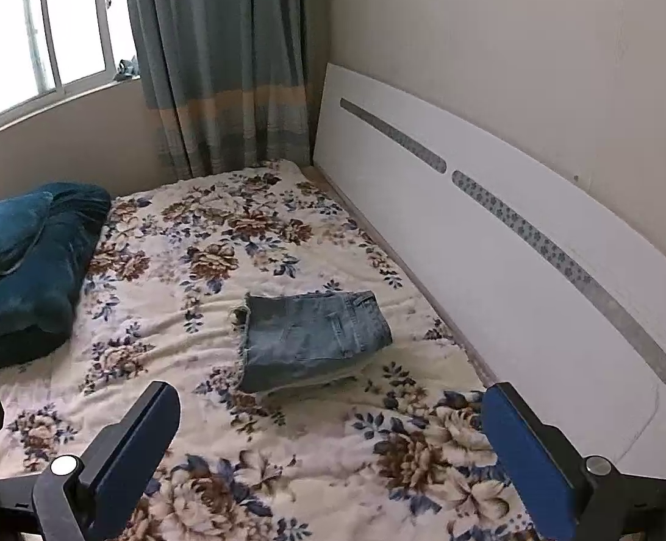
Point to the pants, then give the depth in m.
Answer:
(309, 338), 0.812 m

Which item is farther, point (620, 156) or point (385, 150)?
point (385, 150)

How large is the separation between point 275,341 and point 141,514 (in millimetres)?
484

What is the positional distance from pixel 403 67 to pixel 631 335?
1028 millimetres

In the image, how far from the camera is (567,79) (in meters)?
0.58

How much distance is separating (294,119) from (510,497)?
1.71 m

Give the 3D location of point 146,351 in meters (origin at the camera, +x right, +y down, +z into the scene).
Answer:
(-0.502, 0.217, 0.908)

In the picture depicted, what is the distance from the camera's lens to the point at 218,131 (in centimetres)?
165.6

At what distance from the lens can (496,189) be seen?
0.82 m

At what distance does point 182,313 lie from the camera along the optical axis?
3.317 ft

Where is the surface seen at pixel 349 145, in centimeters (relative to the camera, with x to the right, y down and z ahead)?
(6.8, -50.6, 146.4)

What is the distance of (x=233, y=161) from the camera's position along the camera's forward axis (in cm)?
179.6

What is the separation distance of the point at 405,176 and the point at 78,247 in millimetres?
1151

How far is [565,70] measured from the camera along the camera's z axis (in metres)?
0.58

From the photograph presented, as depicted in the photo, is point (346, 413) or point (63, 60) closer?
point (346, 413)

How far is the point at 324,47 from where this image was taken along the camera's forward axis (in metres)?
1.58

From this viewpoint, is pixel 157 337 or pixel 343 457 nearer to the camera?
pixel 343 457

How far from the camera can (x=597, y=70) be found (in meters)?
0.51
